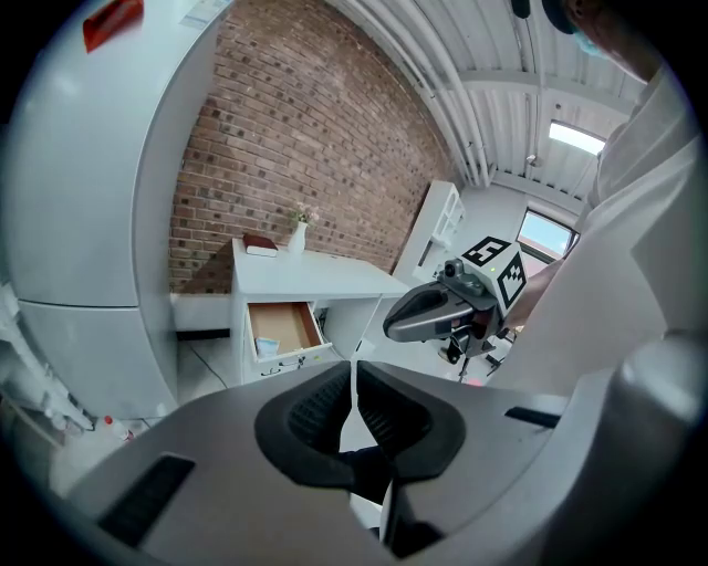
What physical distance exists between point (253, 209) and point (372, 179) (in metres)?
1.08

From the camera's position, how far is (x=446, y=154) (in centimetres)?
196.8

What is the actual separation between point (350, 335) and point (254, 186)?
4.573ft

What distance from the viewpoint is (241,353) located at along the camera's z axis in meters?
0.70

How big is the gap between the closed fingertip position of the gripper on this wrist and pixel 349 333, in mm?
1449

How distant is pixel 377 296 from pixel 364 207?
89.3 centimetres

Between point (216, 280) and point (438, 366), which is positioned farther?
point (438, 366)

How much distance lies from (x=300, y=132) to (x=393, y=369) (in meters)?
1.37

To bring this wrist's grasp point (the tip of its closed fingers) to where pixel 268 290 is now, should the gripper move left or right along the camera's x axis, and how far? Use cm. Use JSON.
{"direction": "left", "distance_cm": 34.6}

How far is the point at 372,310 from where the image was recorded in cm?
132.3

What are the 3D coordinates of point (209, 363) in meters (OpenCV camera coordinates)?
(-1.044, 0.594, 0.884)

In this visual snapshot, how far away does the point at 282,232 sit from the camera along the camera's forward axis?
1.17 metres

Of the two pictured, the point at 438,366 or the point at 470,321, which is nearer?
the point at 470,321

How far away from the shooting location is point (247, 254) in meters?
0.79

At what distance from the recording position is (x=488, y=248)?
0.635 ft

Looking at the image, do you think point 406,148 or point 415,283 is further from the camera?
point 415,283

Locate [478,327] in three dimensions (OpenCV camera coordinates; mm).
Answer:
(168, 66, 195)

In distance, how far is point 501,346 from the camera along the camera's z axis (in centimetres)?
266.6

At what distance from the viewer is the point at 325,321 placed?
1722mm

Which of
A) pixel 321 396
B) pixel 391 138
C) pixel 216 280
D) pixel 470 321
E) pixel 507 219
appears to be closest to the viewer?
pixel 321 396

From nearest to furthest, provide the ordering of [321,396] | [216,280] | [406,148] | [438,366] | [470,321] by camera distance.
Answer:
[321,396]
[470,321]
[216,280]
[406,148]
[438,366]

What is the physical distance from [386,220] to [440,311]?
71.52 inches

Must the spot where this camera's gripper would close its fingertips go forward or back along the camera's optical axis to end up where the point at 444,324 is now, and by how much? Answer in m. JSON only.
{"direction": "forward", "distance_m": 0.077}

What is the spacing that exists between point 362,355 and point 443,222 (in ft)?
6.43

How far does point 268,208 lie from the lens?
1014mm

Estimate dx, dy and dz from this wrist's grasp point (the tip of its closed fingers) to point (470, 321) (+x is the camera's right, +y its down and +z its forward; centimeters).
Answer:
(14.7, 0.3, 8.7)

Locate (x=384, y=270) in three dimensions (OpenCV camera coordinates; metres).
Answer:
(0.392, -0.136, 2.300)
